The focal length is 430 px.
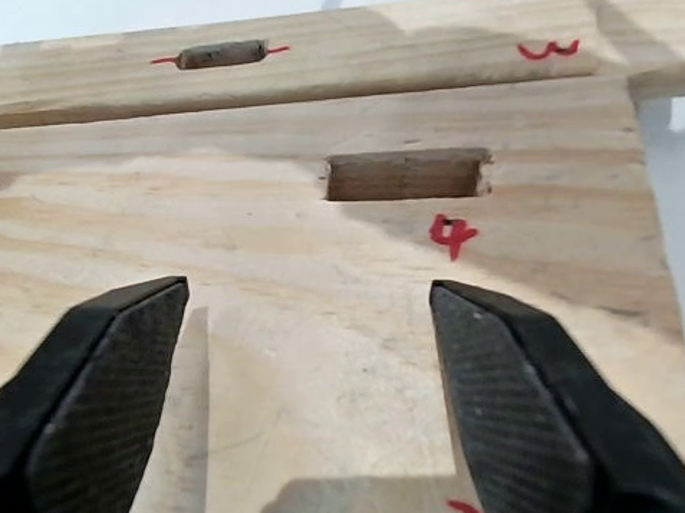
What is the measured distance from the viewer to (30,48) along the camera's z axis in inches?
6.84

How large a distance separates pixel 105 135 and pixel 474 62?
12.2cm

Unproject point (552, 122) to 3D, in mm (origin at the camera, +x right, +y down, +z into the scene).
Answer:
(57, -36, 126)

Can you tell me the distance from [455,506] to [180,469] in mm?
59

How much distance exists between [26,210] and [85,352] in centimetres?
9.9

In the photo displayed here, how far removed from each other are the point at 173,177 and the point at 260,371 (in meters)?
0.07

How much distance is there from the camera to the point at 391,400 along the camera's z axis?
0.09 metres

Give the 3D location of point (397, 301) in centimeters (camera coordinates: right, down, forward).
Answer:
(1.3, 1.0, 10.1)

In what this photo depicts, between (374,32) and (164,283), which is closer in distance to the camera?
(164,283)

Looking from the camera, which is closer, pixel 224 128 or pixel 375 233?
pixel 375 233

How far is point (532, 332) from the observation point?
2.69 inches

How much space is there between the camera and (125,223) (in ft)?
0.42

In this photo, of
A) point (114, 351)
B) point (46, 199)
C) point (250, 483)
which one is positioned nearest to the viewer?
point (114, 351)

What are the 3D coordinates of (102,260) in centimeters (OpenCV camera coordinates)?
(-6.9, 0.1, 12.1)

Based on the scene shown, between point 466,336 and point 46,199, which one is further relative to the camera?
point 46,199

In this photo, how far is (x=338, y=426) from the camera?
0.304 ft

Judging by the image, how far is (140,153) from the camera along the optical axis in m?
0.14

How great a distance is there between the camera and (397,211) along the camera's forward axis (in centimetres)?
11.2

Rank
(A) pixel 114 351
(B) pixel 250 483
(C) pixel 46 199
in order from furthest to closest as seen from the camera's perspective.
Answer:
(C) pixel 46 199
(B) pixel 250 483
(A) pixel 114 351

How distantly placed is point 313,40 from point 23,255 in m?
0.12

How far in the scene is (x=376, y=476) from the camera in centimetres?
8.7

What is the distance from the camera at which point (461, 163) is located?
12.8cm

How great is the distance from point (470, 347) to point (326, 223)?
4.8cm
